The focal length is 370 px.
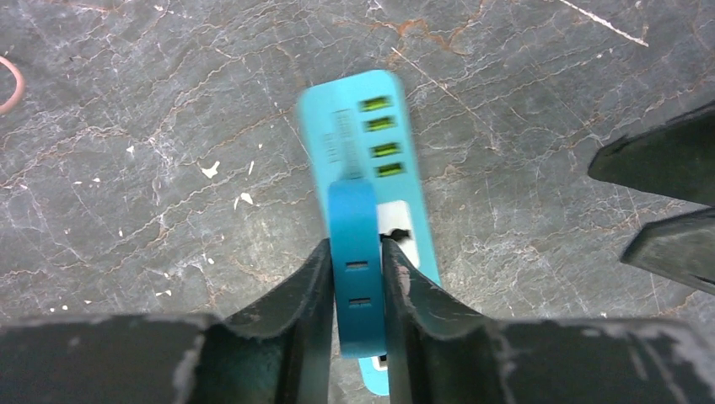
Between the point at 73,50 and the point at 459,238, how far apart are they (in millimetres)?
238

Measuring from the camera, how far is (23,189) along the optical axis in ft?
0.666

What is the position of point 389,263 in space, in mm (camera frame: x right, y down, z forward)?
(8, 20, 119)

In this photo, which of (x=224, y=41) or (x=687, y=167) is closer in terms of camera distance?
(x=687, y=167)

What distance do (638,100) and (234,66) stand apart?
0.228 metres

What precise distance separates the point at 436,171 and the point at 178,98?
0.489 ft

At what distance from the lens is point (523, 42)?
0.202m

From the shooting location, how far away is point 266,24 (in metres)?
0.198

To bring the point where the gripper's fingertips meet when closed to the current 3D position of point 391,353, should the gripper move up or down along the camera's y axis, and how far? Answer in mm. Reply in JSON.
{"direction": "down", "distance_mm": 28}

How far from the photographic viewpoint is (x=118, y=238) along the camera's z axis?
0.678ft

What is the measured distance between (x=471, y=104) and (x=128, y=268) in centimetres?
21.7

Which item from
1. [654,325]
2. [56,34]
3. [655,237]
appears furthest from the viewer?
[56,34]

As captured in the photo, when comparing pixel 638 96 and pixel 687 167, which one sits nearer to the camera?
pixel 687 167

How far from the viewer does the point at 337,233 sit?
134 mm

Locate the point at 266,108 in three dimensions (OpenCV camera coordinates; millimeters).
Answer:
(-54, -52, 202)

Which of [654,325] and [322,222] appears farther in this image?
[322,222]

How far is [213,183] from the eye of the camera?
205 millimetres

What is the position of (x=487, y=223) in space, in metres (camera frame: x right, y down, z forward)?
(0.072, 0.012, 0.210)

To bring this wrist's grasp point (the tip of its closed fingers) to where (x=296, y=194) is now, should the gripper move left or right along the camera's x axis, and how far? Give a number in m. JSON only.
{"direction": "left", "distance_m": 0.036}

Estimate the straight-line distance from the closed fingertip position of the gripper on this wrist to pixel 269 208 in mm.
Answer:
79

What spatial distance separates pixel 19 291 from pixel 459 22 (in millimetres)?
293

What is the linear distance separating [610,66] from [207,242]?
9.81 inches

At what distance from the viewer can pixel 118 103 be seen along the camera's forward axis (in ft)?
0.656

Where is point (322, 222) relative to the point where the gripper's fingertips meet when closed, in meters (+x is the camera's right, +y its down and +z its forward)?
(-0.021, -0.007, 0.059)

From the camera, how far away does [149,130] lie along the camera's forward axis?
20.2 centimetres

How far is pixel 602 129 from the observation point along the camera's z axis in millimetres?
207

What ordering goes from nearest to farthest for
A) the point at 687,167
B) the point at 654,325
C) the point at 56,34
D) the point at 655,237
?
the point at 654,325
the point at 655,237
the point at 687,167
the point at 56,34
